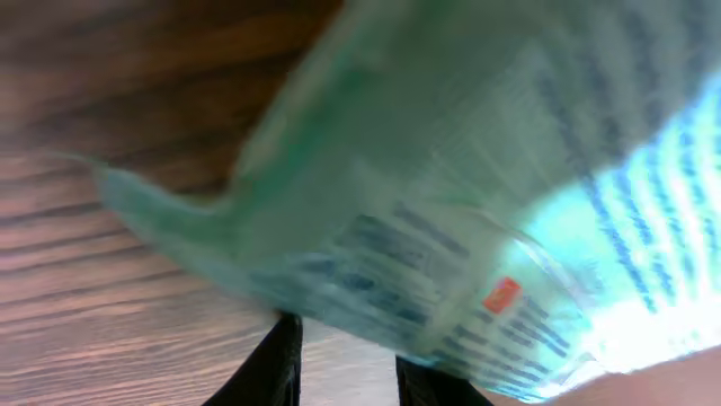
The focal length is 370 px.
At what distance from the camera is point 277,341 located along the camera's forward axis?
0.256 feet

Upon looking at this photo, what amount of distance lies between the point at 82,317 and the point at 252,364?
49 mm

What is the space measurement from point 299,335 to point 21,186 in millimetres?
64

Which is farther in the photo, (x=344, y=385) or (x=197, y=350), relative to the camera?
(x=344, y=385)

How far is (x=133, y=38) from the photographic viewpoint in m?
0.046

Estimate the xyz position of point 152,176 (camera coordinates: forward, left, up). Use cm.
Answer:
(6.0, 3.4, 0.4)

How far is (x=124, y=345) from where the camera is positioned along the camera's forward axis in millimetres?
96

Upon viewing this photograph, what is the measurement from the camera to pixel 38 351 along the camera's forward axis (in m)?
0.095

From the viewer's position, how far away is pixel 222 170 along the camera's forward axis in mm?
61

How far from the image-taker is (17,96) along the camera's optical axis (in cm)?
4.9

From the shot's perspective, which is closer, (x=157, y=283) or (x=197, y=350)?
(x=157, y=283)

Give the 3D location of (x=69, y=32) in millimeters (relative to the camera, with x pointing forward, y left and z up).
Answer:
(44, 35, 21)

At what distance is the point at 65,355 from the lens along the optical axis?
0.098 meters

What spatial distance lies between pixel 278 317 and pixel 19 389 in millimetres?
87

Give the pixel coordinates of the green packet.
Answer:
[452,169]

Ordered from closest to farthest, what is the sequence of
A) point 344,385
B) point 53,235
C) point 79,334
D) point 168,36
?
point 168,36, point 53,235, point 79,334, point 344,385

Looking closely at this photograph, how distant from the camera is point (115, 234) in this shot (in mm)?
68
